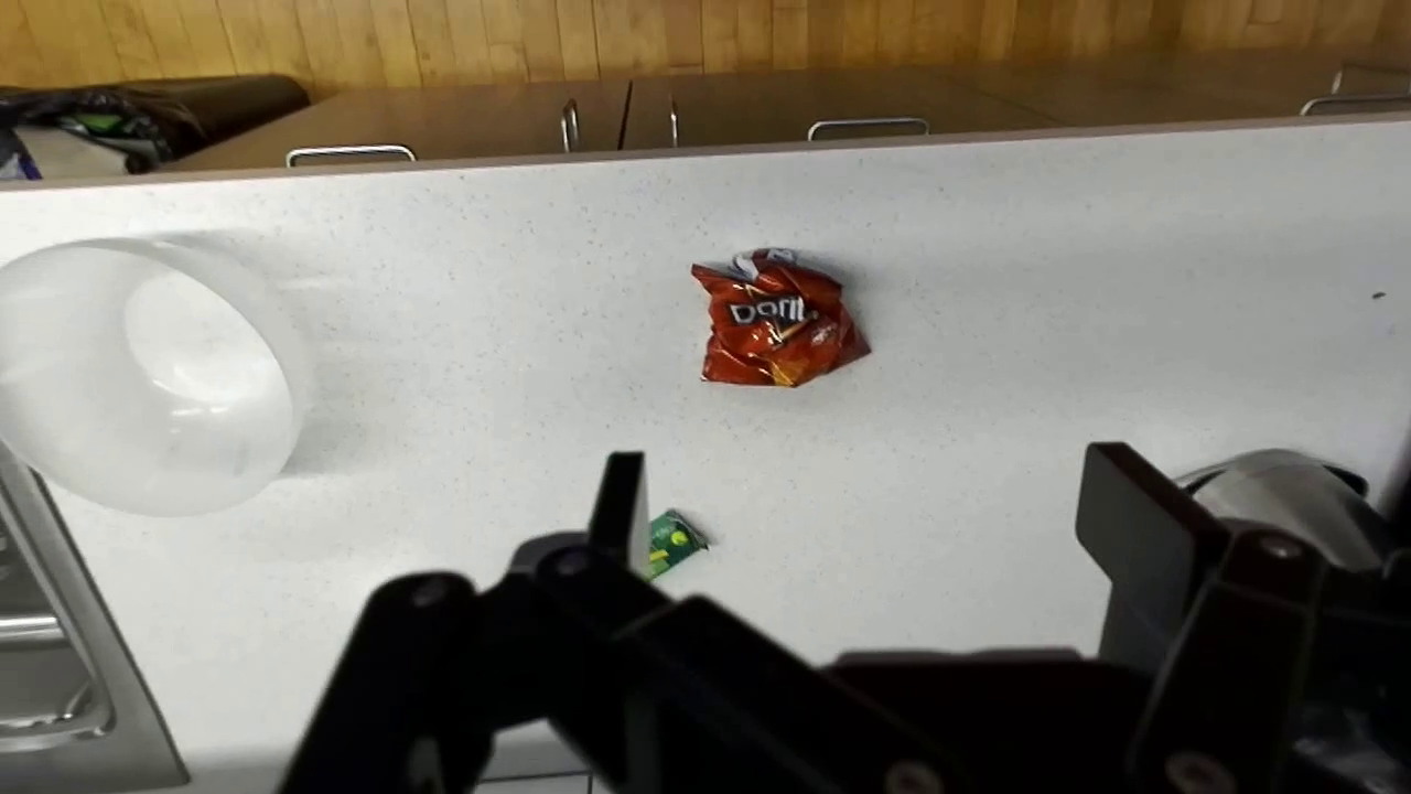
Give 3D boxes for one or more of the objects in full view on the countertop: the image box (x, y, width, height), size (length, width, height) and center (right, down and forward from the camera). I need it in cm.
- red Doritos chip bag: [692, 249, 177, 138], [12.0, 10.4, 5.4], [5.2, -6.2, 59.4] cm

